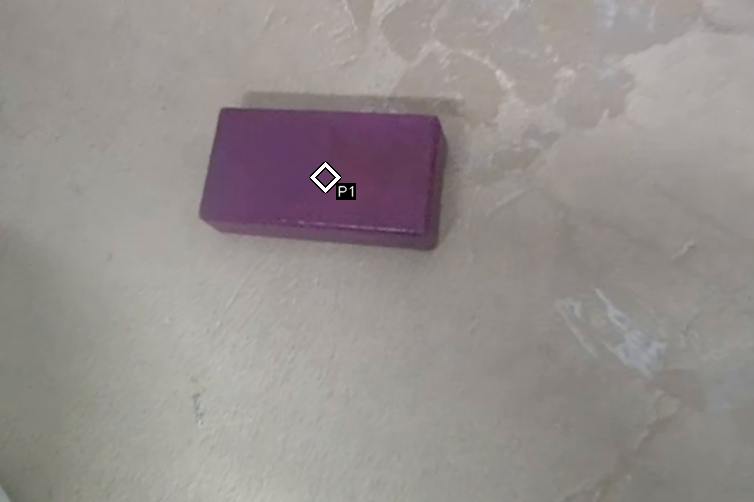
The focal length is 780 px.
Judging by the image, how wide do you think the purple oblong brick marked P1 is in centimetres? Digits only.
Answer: 3.1
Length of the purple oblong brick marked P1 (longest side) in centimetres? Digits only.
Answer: 6.0
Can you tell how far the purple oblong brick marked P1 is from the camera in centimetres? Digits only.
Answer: 19.2
